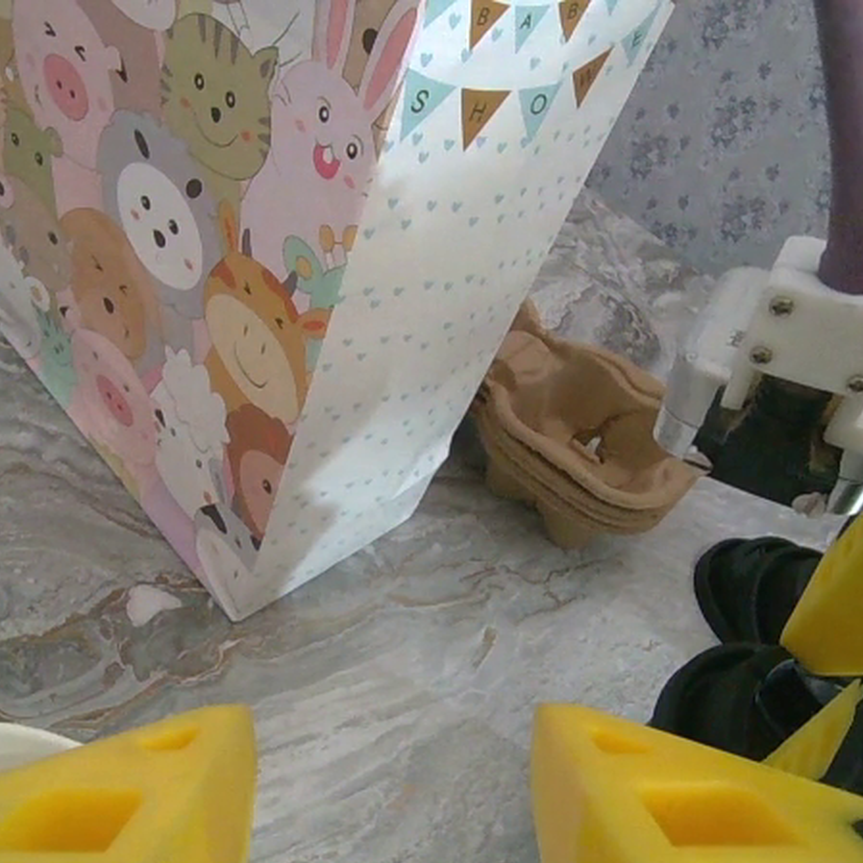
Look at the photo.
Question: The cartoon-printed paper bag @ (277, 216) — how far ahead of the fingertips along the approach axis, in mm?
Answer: 150 mm

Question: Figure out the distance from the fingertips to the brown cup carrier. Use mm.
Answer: 358 mm

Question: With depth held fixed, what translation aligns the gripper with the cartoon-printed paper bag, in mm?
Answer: left 32 mm and up 43 mm

